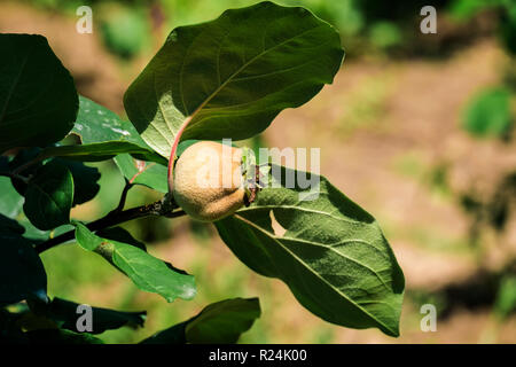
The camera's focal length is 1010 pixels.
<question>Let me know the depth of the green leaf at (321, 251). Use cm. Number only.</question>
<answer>48.0</answer>
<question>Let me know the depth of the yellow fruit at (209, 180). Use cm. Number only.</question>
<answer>45.1</answer>
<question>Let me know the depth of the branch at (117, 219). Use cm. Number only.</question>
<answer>49.6</answer>
